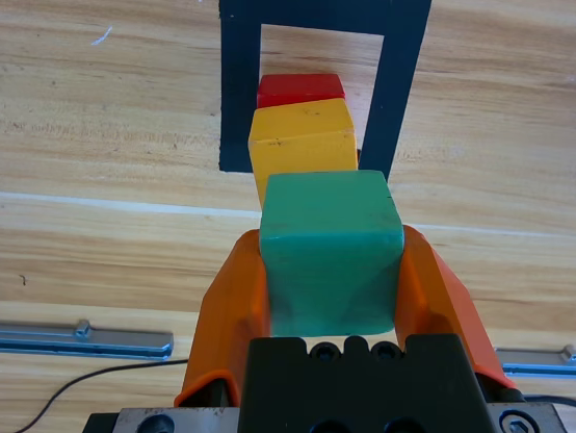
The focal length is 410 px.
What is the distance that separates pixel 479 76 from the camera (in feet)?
0.709

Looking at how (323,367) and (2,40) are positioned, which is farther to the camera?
(2,40)

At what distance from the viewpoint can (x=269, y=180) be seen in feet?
0.452

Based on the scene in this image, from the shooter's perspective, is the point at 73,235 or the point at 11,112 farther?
the point at 73,235

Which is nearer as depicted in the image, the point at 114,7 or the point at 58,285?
the point at 114,7

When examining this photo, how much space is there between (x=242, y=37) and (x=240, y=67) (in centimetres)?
1.4

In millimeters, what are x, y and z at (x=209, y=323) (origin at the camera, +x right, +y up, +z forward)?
(-19, -26, 98)

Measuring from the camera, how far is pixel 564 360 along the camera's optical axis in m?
0.326

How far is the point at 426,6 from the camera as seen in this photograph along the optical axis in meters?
0.199

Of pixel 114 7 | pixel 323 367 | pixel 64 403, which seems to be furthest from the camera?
pixel 64 403

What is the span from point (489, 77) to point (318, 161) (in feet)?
0.415

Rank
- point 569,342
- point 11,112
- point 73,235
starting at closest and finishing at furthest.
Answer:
point 11,112
point 73,235
point 569,342

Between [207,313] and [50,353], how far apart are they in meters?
0.272

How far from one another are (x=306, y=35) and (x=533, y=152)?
5.96 inches

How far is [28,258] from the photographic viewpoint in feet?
0.922

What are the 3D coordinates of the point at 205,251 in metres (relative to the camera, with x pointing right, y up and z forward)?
(-0.055, -0.024, 0.278)

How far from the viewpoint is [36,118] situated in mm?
230

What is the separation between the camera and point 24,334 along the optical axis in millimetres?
305

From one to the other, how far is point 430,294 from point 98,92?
20.3cm

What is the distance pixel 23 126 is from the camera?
0.232m

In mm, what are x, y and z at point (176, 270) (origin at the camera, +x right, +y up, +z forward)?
(-77, -37, 286)

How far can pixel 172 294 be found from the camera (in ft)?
0.976

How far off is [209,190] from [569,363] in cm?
31.8
